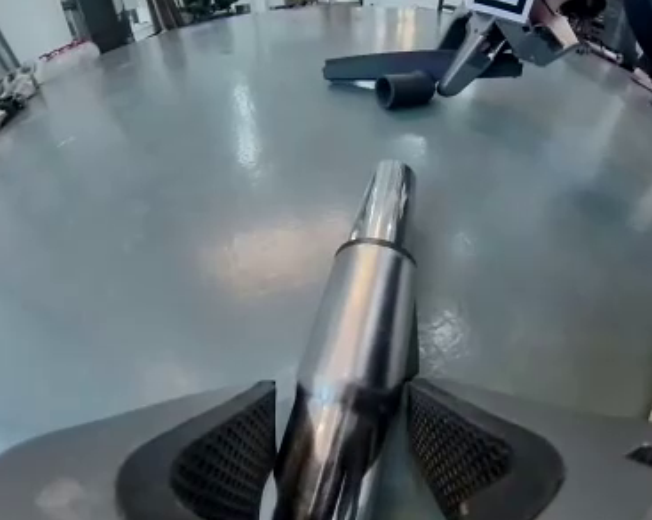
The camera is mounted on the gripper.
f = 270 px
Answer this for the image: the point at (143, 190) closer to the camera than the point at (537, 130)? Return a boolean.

True

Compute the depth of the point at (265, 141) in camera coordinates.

About 10.0 inches

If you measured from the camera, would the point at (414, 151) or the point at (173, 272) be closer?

The point at (173, 272)

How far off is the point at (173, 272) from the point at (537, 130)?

About 16.2 inches

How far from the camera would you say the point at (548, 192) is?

About 7.7 inches

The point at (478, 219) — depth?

About 7.1 inches

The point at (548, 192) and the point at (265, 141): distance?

About 10.7 inches

